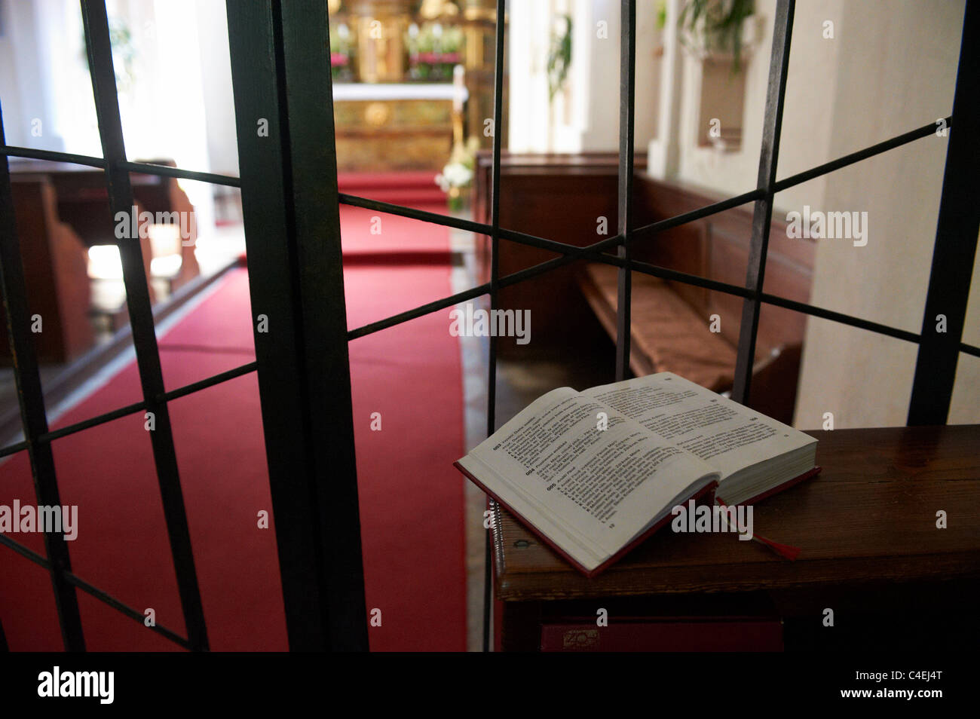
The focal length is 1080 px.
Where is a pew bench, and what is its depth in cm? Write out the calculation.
Pixel: (686, 339)
Endpoints: (578, 280), (792, 394)
Apparent span = sqrt((792 - 578)^2 + (394 - 280)^2) = 242 px
Physical span: about 89.2 cm
Distance from the camera = focal length * physical span / apparent span = 1080 * 89.2 / 242 = 398.1 cm
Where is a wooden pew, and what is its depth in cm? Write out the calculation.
Pixel: (653, 300)
Endpoints: (474, 191), (800, 350)
Apparent span = sqrt((800 - 474)^2 + (350 - 191)^2) = 363 px
Physical span: about 157.1 cm
Distance from the camera = focal length * physical span / apparent span = 1080 * 157.1 / 363 = 467.4 cm
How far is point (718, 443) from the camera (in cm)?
218.0
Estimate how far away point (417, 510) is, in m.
3.66
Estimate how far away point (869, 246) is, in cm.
303.4
